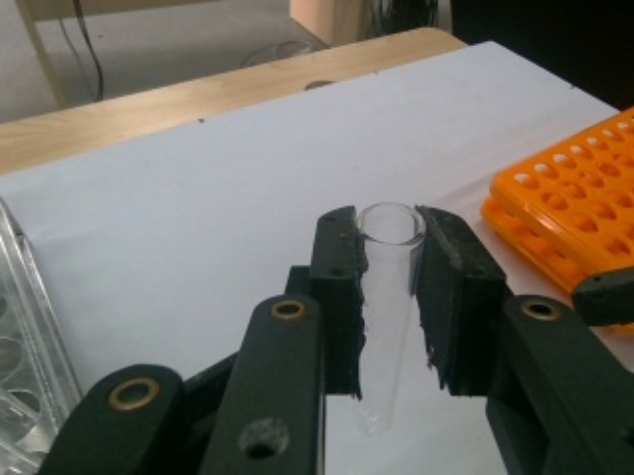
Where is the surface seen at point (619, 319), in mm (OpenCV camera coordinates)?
(117, 32, 159)

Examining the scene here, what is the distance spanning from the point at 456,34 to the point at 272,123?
4.049ft

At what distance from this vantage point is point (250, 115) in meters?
0.39

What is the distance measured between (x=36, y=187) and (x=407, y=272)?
1.023ft

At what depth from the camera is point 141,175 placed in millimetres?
331

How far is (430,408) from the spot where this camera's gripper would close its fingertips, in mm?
146

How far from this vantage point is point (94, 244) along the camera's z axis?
0.28 m

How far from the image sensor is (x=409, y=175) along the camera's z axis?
351 mm

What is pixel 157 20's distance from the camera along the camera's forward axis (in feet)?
6.78

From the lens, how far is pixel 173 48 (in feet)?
6.18

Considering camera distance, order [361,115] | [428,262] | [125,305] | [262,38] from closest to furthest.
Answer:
[428,262]
[125,305]
[361,115]
[262,38]

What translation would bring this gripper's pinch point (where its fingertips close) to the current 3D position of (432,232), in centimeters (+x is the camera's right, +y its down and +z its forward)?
(0.9, -0.9, -1.8)

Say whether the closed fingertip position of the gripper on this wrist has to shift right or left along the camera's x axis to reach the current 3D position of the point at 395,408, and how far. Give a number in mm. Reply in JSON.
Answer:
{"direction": "right", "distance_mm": 25}

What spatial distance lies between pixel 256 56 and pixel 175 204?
1.75 meters

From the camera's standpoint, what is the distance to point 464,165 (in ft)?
1.20

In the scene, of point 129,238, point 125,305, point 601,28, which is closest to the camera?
point 125,305

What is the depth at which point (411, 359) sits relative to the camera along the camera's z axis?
242 mm

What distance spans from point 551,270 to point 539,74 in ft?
1.07

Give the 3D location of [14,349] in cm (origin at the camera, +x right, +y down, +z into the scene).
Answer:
(-10.7, 4.0, 15.8)

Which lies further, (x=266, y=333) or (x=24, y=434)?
(x=24, y=434)

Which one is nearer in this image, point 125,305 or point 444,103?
point 125,305

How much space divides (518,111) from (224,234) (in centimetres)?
32.6

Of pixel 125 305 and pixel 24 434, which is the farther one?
pixel 125 305

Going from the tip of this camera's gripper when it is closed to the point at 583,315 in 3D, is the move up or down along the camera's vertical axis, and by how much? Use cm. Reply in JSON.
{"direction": "down", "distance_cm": 2.4}

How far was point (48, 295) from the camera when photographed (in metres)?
0.26

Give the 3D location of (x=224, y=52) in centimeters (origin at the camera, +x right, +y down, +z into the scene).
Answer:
(-39.7, -80.4, 188.7)

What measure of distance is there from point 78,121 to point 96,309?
0.23 metres
